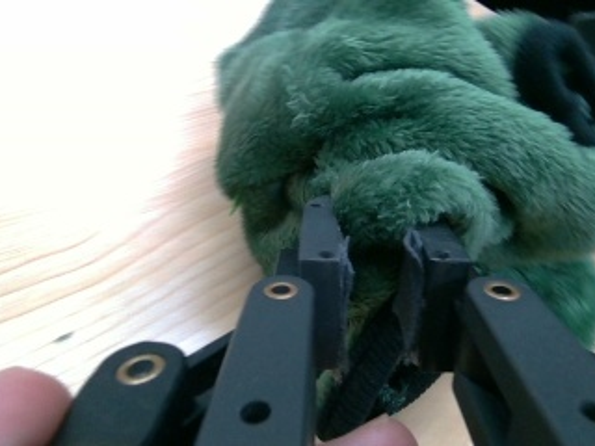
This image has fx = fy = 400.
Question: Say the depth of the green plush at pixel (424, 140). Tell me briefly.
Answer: Roughly 0.095 m from the viewpoint.

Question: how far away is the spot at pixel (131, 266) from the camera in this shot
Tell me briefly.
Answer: Depth: 0.152 m.

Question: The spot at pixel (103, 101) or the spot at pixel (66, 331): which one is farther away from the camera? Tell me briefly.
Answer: It would be the spot at pixel (103, 101).

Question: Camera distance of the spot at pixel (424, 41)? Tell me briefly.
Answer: Close to 0.103 m.

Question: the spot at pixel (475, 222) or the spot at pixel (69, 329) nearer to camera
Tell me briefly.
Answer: Closer: the spot at pixel (475, 222)

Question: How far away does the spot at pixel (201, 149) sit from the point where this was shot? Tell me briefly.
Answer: The camera is 0.202 m from the spot at pixel (201, 149).

